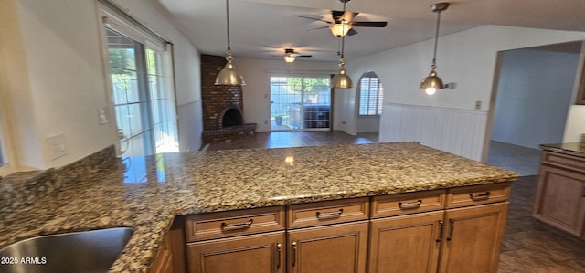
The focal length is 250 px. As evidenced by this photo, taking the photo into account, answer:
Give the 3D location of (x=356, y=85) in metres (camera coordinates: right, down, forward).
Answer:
(1.89, -1.53, 7.50)

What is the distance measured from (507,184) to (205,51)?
646cm

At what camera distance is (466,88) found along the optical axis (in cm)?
399

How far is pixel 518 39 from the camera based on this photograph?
326 centimetres

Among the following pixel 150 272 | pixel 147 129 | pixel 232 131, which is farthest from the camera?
pixel 232 131

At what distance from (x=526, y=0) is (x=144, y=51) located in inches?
132

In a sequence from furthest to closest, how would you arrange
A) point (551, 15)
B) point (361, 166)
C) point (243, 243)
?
point (551, 15) > point (361, 166) > point (243, 243)

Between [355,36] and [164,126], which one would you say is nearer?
[164,126]

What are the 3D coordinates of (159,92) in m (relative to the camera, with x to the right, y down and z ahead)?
(-1.79, -0.59, 3.38)

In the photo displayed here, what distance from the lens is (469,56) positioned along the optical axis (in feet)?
12.9

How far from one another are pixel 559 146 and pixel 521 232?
36.3 inches

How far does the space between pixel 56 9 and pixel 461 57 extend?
487 cm

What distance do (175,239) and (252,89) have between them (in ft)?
23.7

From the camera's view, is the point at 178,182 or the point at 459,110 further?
the point at 459,110

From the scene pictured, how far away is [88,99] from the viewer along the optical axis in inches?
62.1

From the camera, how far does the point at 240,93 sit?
7891 millimetres

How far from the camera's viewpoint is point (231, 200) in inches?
47.3

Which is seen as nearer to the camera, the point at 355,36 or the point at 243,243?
the point at 243,243

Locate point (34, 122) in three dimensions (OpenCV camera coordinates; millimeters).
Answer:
(-1197, -64, 1167)

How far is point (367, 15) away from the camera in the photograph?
320 cm

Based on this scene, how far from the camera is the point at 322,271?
4.60 feet

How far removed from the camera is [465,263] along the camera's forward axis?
1.64 metres

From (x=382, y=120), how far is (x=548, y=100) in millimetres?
3717
